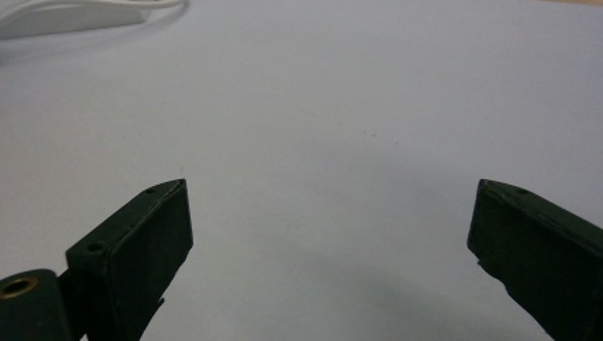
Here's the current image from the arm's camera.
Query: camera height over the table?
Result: 13.3 cm.
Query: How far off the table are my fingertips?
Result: 4.3 cm.
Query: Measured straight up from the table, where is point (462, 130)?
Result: 0.0 cm.
